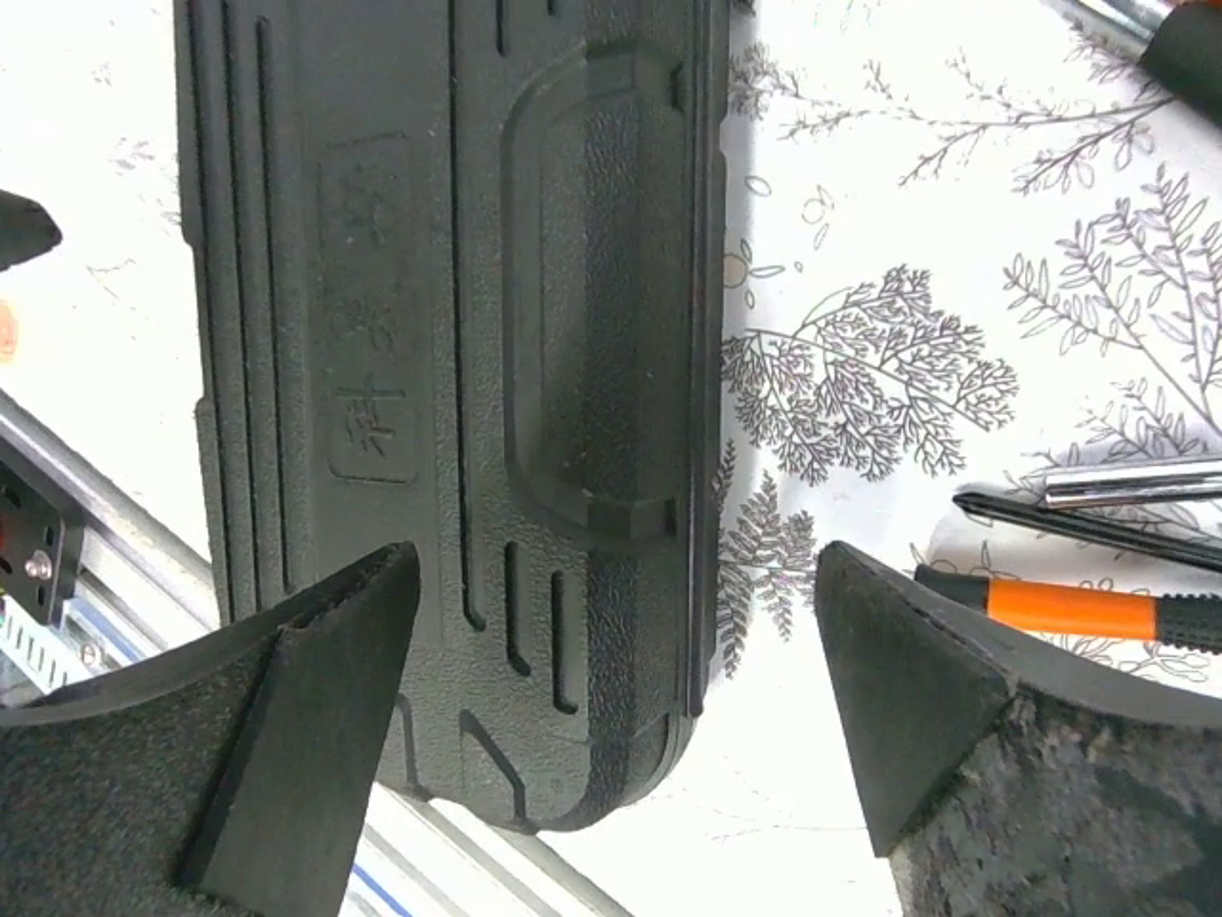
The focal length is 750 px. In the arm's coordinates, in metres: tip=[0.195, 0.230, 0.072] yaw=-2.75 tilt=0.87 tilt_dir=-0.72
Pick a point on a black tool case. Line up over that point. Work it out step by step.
Black tool case: pixel (455, 205)
Spot straight below the gripper: (642, 547)
Offset right in the image ≈ -0.038 m
Offset up in the image ≈ 0.072 m
Image right, in the arm's axes = (cos(yaw), sin(yaw)) = (cos(-2.75), sin(-2.75)) = (-0.924, -0.382)
Image up, in the arm's axes = (-sin(yaw), cos(yaw)) = (0.382, -0.924)
Move = offset right · image right + offset up · image up = -0.038 · (-0.924, -0.382) + 0.072 · (0.382, -0.924) = (0.063, -0.052) m
Target = tip + move = (0.195, 0.230) + (0.063, -0.052) = (0.258, 0.178) m
Distance to move = √(0.063² + (-0.052)²) = 0.082 m
Lined up before moving (within 0.02 m)? 0.082 ≥ 0.02, so no
